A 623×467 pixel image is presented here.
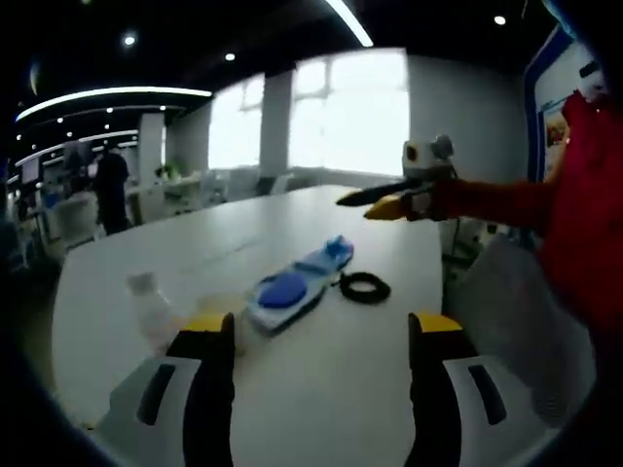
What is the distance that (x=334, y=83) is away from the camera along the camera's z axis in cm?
240.4

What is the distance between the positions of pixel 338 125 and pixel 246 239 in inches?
96.32

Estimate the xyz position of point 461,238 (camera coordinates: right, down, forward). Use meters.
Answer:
(1.416, 0.103, 1.701)

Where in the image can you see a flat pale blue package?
[292,287]

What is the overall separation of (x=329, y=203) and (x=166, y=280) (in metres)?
1.072

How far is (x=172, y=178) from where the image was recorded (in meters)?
2.727

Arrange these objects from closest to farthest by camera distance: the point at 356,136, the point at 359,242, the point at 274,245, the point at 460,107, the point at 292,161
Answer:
1. the point at 274,245
2. the point at 359,242
3. the point at 460,107
4. the point at 356,136
5. the point at 292,161

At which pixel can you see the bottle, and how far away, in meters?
[151,309], 0.130 meters

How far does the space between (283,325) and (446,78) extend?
9.338ft

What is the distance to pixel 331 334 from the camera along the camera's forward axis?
1.009 feet

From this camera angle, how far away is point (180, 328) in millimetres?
159

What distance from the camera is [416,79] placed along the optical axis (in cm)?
183.2

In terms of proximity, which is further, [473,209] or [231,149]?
[231,149]

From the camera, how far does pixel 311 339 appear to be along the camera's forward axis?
295 mm

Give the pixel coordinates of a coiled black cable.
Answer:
(365, 287)

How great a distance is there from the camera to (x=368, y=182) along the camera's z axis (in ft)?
8.448

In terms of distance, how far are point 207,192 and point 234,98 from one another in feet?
7.640

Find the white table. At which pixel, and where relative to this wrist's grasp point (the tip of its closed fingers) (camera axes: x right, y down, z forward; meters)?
(321,389), offset (0.005, 0.156, 0.081)

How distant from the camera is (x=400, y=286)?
447 millimetres

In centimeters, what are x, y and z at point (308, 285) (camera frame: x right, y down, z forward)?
(-2.4, 12.1, 42.6)

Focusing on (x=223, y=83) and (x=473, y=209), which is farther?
(x=223, y=83)
